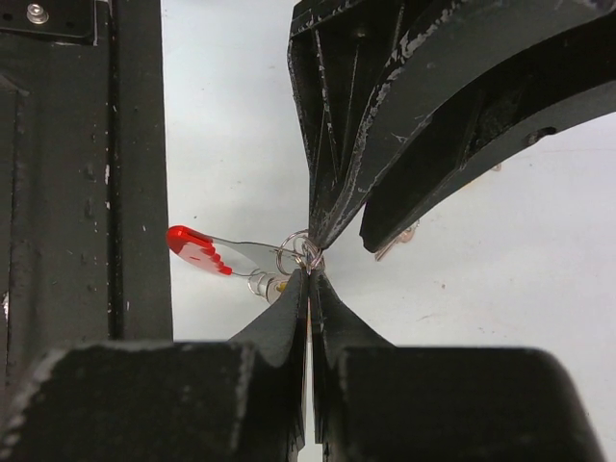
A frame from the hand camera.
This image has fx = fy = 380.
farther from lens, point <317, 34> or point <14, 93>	point <14, 93>
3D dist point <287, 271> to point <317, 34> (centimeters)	21.4
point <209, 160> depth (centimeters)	31.6
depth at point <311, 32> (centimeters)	11.3
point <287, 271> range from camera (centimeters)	30.4
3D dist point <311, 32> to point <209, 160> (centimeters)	22.1
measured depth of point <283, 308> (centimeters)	10.0
